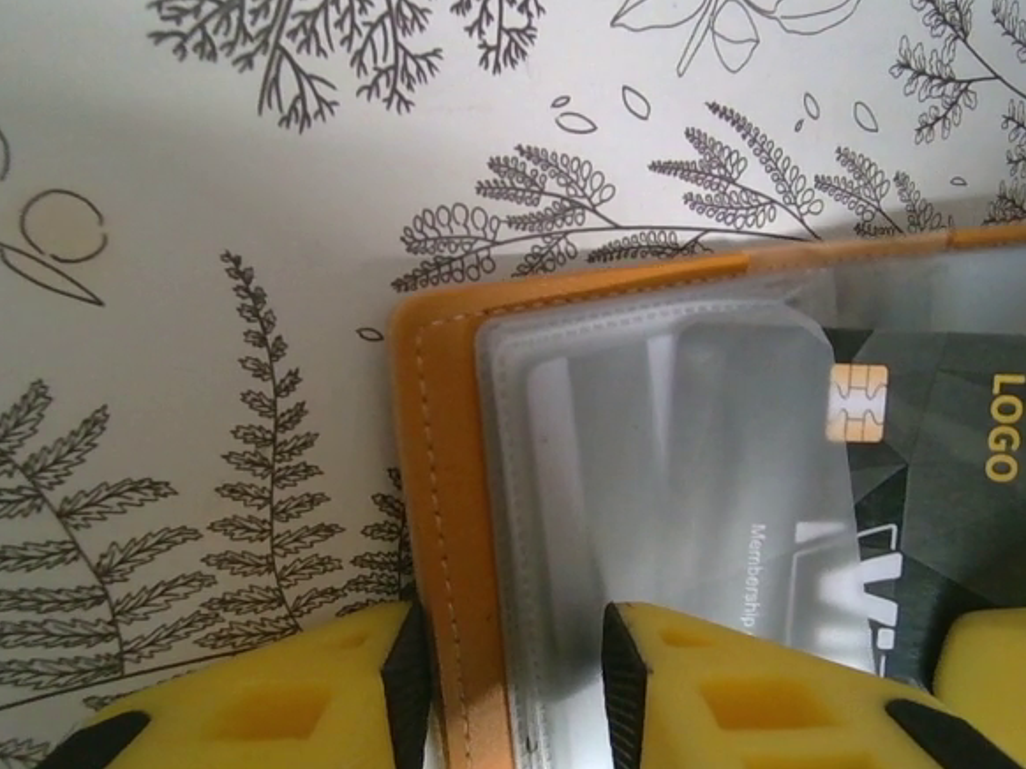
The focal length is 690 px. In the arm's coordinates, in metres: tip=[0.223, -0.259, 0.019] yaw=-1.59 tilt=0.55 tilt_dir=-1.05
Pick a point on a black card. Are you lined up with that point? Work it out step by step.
Black card: pixel (945, 417)
Spot straight below the gripper: (516, 633)
Offset right in the image ≈ 0.068 m
Offset up in the image ≈ 0.025 m
Image right, in the arm's axes = (cos(yaw), sin(yaw)) = (cos(-1.59), sin(-1.59)) = (-0.019, -1.000)
Image up, in the arm's axes = (-sin(yaw), cos(yaw)) = (1.000, -0.019)
Move = offset right * image right + offset up * image up = 0.068 * (-0.019, -1.000) + 0.025 * (1.000, -0.019) = (0.024, -0.068) m
Goal = tip + move = (0.223, -0.259) + (0.024, -0.068) = (0.247, -0.327) m
Distance to move = sqrt(0.024^2 + (-0.068)^2) = 0.072 m
Lined up (within 0.02 m)? 0.072 >= 0.02, so no
